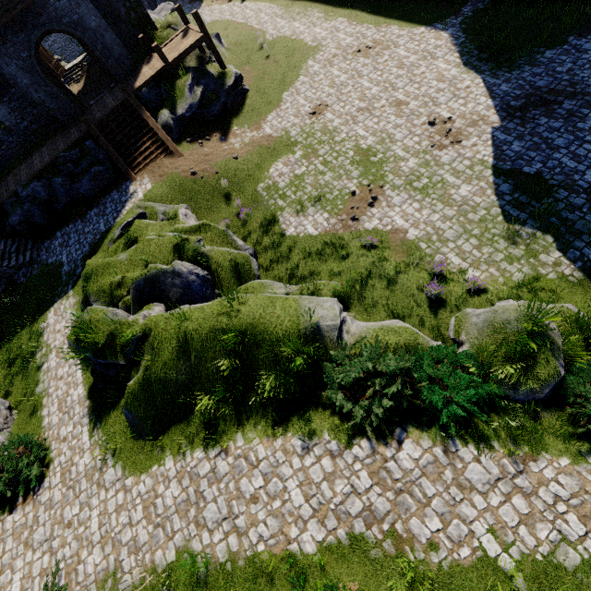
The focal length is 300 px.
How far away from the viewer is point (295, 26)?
22.9m

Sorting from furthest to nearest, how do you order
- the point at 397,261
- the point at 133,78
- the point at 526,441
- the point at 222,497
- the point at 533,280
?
1. the point at 133,78
2. the point at 397,261
3. the point at 533,280
4. the point at 222,497
5. the point at 526,441

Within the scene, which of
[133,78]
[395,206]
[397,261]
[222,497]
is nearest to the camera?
[222,497]

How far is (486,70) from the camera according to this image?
14375 mm

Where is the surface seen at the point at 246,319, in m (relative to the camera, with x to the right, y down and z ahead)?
(-1.42, 0.70, 8.48)

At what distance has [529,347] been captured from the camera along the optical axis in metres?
6.89

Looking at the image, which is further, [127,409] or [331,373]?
[127,409]

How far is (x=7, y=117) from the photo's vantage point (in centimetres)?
1952

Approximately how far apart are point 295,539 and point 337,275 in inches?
328

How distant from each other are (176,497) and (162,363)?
139 inches

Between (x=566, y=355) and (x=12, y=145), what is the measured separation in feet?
103

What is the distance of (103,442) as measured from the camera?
31.6 ft

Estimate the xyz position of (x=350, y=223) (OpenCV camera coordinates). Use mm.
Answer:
(2440, -3179, 13125)

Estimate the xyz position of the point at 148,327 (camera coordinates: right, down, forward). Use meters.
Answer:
(-4.82, 1.04, 9.67)

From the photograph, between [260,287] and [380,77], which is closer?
[260,287]

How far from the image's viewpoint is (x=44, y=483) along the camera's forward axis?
980cm

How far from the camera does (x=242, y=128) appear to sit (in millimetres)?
19109

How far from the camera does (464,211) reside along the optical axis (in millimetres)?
11484

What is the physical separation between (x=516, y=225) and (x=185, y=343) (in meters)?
12.0

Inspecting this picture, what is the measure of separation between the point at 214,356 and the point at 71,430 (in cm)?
665

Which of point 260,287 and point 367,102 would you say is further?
point 367,102

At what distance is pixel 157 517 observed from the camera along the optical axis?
7.78 m

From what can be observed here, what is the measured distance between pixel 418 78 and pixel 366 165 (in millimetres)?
6176
